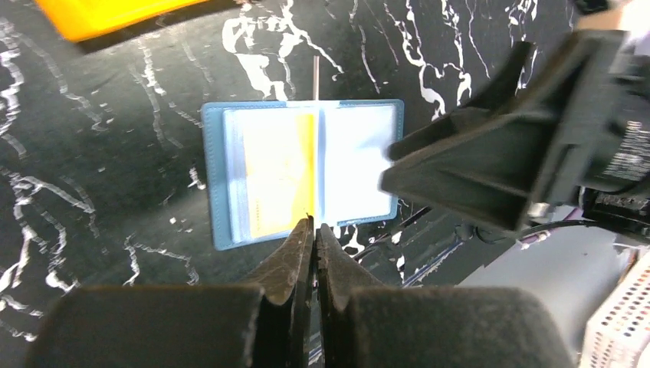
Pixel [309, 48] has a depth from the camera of 0.237 m.
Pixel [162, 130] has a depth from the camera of 0.206 m.
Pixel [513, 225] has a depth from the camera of 0.172 m.
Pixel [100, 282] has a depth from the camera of 0.211 m.
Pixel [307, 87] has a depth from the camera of 0.244 m.
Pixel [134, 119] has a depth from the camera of 0.198 m.
